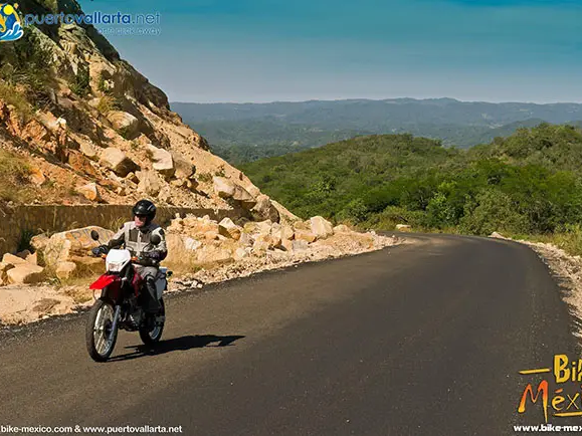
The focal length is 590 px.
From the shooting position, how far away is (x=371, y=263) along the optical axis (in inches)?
645

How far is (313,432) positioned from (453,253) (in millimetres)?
18564

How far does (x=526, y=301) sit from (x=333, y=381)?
6.65 m

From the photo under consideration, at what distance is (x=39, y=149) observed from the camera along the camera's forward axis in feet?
55.6

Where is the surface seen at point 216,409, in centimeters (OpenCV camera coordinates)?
(-60, 153, 469)

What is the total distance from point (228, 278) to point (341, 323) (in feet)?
14.1

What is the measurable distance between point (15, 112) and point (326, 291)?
461 inches

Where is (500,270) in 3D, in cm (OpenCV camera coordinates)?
(586, 148, 1632)

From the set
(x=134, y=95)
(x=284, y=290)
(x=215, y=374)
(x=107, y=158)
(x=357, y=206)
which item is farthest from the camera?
(x=357, y=206)

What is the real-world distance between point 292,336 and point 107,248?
8.15 ft

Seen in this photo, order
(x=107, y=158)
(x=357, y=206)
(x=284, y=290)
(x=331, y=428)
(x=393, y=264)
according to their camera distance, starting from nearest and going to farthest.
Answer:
(x=331, y=428), (x=284, y=290), (x=393, y=264), (x=107, y=158), (x=357, y=206)

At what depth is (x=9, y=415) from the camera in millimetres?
4379

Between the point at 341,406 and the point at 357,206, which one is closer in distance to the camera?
the point at 341,406

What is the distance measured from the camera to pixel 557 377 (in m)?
6.04

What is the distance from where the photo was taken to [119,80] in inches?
1007

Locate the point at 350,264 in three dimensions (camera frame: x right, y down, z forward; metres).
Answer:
(1.60, 1.26, 15.74)

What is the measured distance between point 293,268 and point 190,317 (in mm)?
6070

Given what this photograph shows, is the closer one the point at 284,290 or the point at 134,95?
the point at 284,290

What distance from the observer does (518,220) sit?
49.5 metres

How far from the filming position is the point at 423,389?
5447 millimetres

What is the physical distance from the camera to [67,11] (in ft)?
96.3

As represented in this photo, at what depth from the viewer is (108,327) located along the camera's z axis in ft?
19.7

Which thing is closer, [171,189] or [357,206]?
[171,189]
